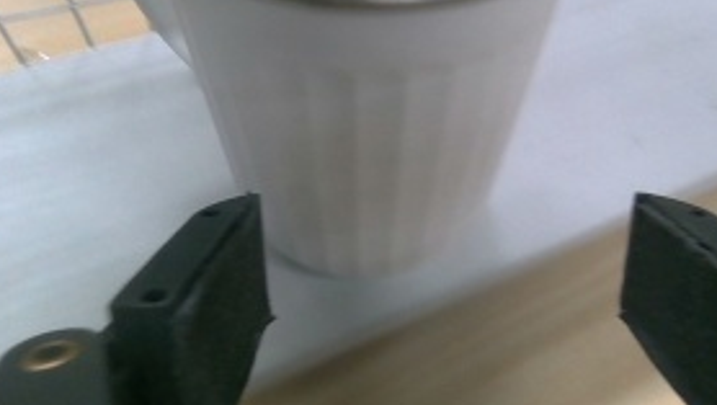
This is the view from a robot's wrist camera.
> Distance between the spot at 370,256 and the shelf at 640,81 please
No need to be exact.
Around 14 centimetres.
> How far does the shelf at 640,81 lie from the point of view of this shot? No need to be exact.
Around 22 centimetres.
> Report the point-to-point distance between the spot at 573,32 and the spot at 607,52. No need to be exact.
Around 2 centimetres.
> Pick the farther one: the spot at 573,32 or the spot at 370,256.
The spot at 573,32.
